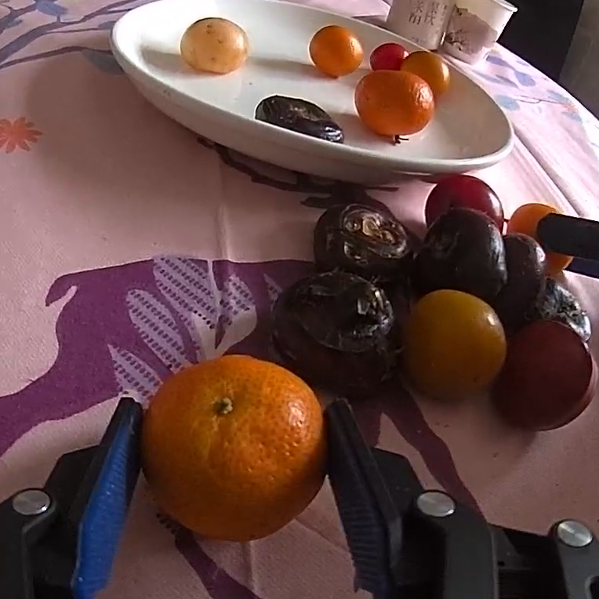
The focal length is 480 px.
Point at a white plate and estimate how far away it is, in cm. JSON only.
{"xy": [471, 132], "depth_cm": 27.3}
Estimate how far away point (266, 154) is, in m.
0.200
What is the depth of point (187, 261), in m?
0.183
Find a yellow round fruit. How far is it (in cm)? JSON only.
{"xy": [454, 334], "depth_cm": 14.1}
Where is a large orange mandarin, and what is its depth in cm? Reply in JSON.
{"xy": [231, 430], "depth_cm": 9.7}
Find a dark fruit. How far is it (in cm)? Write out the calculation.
Location: (336, 331)
Edge pixels: (274, 310), (399, 351)
Apparent size = sqrt((399 - 274)**2 + (351 - 310)**2) = 132 px
Real size ~ 4.3 cm
Depth = focal length * real size / apparent size = 480 * 4.3 / 132 = 15.6 cm
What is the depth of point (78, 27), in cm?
33.1
